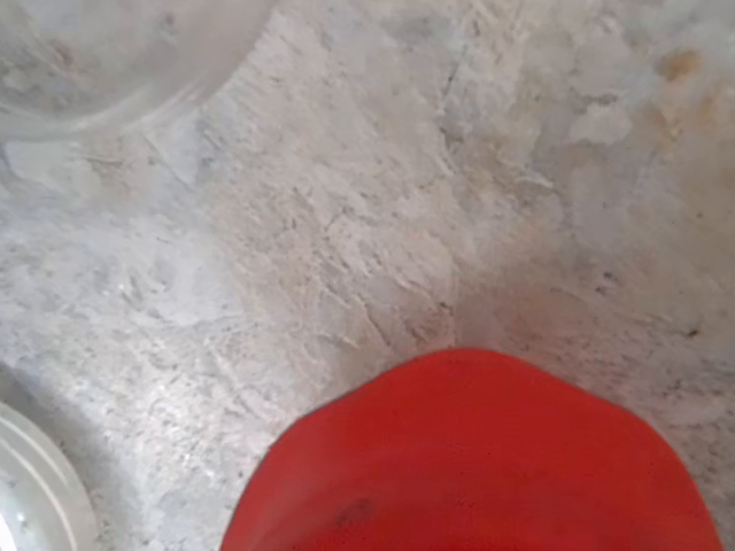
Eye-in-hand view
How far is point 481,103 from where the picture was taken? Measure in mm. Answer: 111 millimeters
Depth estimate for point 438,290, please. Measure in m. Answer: 0.118 meters
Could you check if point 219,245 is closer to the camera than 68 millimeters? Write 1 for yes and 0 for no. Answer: 0
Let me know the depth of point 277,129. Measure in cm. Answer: 11.9 centimeters
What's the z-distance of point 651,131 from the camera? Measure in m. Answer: 0.106 meters
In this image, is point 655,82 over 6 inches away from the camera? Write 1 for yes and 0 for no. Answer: 0
